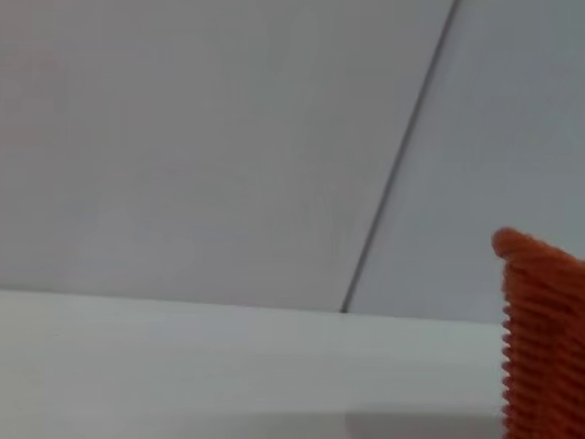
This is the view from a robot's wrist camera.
- please estimate depth for the spot at (9, 378)
- Roughly 14.9 inches from the viewpoint.
- distance camera the spot at (520, 32)
- Close to 20.5 inches.
- Estimate, in the real 3D scene, the distance from the spot at (321, 426) to the spot at (300, 221).
- It comes to 5.2 inches.
- How far from the camera would you say the spot at (108, 128) is?
- About 17.3 inches.
